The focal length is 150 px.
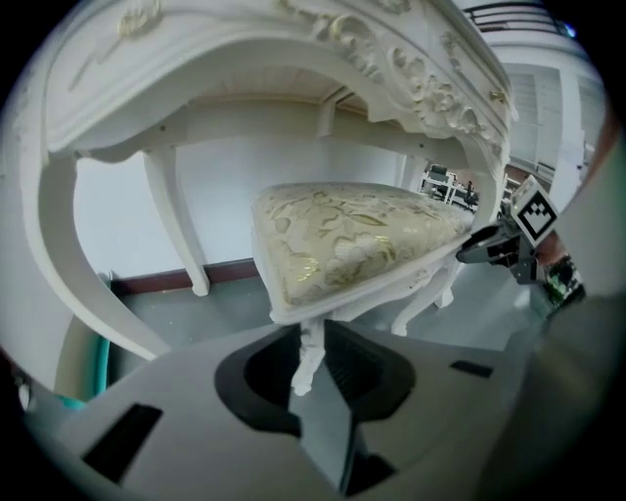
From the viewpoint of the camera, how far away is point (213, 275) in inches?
23.01

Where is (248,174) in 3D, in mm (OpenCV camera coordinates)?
(-198, -243, 419)

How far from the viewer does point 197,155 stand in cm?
32.4

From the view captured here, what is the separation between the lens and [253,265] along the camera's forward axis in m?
0.626

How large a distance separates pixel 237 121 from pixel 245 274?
57.6cm

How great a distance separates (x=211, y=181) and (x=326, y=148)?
0.390 m

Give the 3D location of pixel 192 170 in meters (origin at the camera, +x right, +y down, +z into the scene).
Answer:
(-0.362, -0.244, 0.344)

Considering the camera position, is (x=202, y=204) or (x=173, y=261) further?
(x=173, y=261)

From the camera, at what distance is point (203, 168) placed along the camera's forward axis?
1.167ft

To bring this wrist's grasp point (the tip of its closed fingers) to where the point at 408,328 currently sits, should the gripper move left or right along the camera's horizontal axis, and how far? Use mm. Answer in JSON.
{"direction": "right", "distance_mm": 348}

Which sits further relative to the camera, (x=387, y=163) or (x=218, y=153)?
(x=387, y=163)

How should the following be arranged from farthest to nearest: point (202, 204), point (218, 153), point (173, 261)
1. point (173, 261)
2. point (202, 204)
3. point (218, 153)

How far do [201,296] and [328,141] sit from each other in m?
0.781

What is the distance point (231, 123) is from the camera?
0.283 meters

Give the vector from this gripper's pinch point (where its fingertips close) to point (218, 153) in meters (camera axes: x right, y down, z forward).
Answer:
(-0.281, -0.342, 0.236)

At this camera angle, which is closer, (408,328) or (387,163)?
(408,328)

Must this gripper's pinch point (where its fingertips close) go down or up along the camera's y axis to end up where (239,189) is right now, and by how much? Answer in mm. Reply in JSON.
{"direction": "up", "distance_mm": 256}

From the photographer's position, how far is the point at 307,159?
0.449 m

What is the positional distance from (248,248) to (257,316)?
0.274m

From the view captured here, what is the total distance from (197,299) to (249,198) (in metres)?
0.480

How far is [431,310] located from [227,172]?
3.027 feet

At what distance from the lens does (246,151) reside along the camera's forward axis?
371mm

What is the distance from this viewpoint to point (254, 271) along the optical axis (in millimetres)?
644

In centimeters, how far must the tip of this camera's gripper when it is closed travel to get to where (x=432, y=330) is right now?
61.3

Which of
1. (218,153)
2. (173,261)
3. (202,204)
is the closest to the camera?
(218,153)

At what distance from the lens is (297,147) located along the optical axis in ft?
1.350

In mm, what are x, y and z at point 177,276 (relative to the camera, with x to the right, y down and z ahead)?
(-600, 115, 524)
